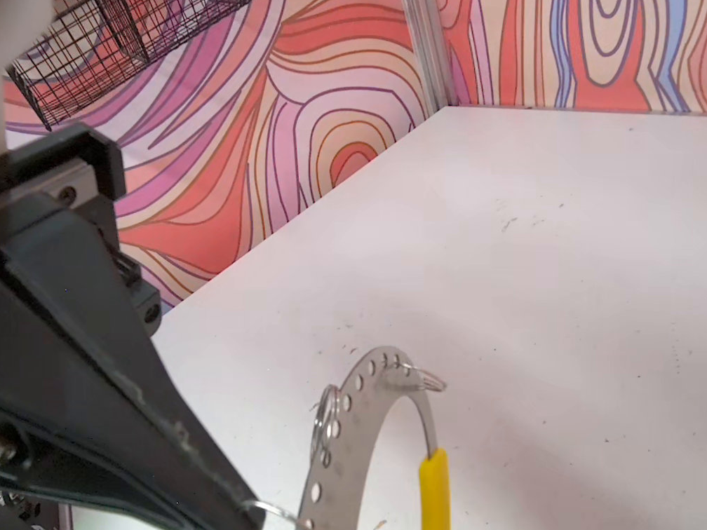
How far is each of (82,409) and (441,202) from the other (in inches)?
20.92

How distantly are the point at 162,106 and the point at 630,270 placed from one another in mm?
561

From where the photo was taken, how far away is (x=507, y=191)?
0.55 metres

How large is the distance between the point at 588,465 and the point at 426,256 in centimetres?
26.5

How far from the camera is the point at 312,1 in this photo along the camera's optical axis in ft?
2.32

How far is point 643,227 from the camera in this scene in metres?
0.43

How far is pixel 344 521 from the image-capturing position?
0.10 meters

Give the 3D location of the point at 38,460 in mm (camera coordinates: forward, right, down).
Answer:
(110, -82, 48)

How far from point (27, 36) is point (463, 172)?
0.59m

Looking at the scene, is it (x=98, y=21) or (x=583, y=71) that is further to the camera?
(x=583, y=71)

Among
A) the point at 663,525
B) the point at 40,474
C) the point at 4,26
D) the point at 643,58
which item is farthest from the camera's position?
the point at 643,58

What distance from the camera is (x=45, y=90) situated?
1.765ft

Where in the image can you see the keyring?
[339, 444]

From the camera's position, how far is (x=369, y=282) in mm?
510

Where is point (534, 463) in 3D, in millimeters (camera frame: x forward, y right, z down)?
(296, 112, 118)

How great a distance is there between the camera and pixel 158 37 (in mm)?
566

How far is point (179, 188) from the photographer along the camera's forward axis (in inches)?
25.96

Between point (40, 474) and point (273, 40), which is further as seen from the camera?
point (273, 40)
